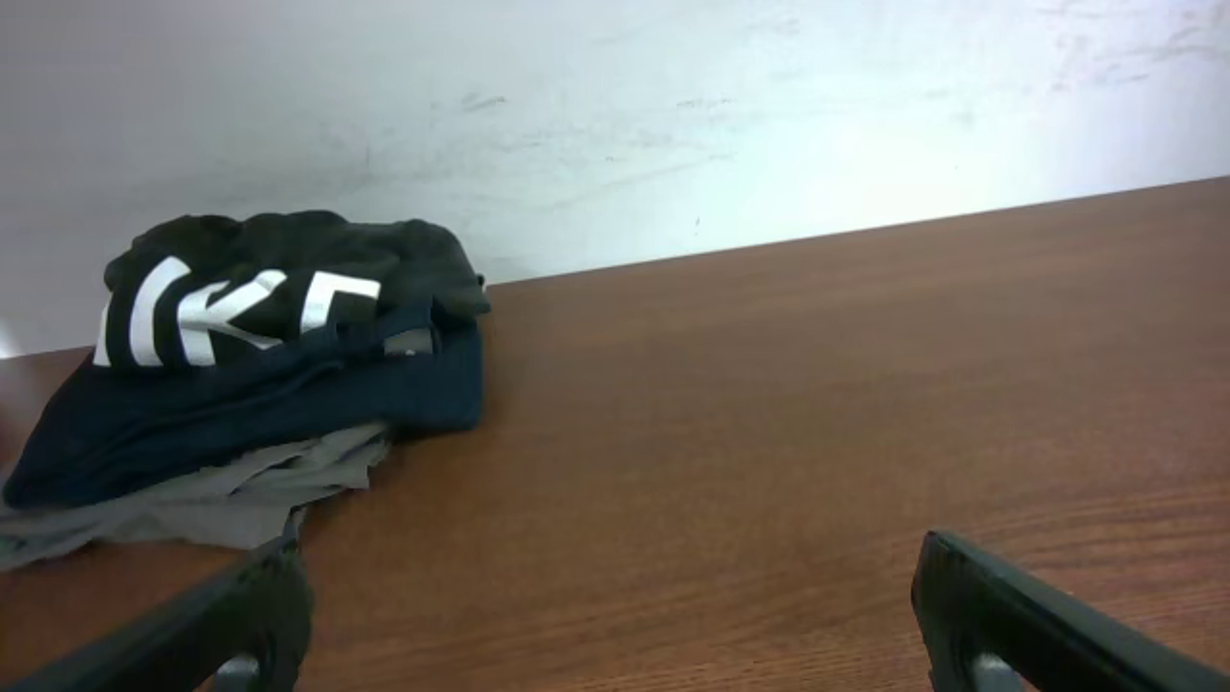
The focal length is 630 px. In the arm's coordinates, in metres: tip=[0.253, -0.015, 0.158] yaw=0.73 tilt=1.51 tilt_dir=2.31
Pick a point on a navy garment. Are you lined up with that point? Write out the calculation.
Navy garment: pixel (250, 402)
Spot straight below the gripper: below the picture
Error right in the picture: about -0.222 m
Error up in the picture: about 0.223 m
Picture right, in the arm's axes = (cos(yaw), sin(yaw)) = (cos(0.73), sin(0.73)) = (0.745, 0.667)
Picture up, in the arm's axes = (-sin(yaw), cos(yaw)) = (-0.667, 0.745)
Move = error right * picture right + error up * picture up = -0.222 * (0.745, 0.667) + 0.223 * (-0.667, 0.745) = (-0.314, 0.018) m
New position = tip + move = (0.253, -0.015) + (-0.314, 0.018) = (-0.061, 0.003) m
Distance to move = sqrt((-0.314)^2 + 0.018^2) = 0.315 m
Lined up (within 0.02 m)? 0.315 >= 0.02, so no
